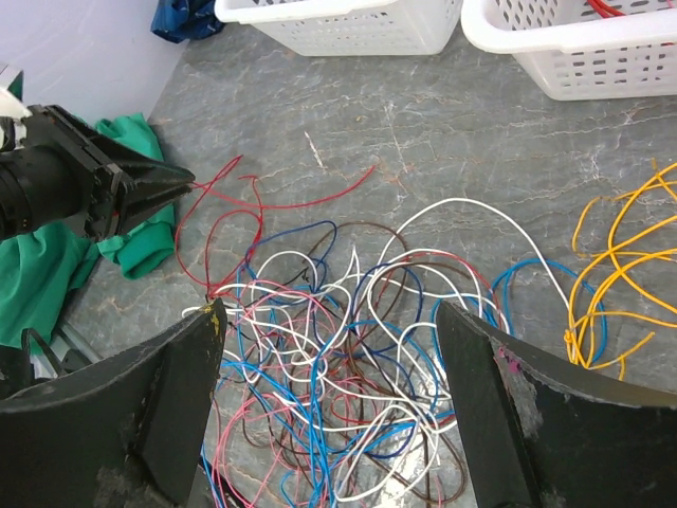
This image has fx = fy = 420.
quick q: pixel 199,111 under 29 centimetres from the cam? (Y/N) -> N
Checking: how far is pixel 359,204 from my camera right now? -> 37.6 centimetres
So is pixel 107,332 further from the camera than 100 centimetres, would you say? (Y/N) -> N
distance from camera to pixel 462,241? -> 31.3 centimetres
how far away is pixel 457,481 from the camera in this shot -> 26.1 centimetres
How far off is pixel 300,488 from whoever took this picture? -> 31.4 centimetres
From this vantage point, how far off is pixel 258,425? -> 35.1 centimetres
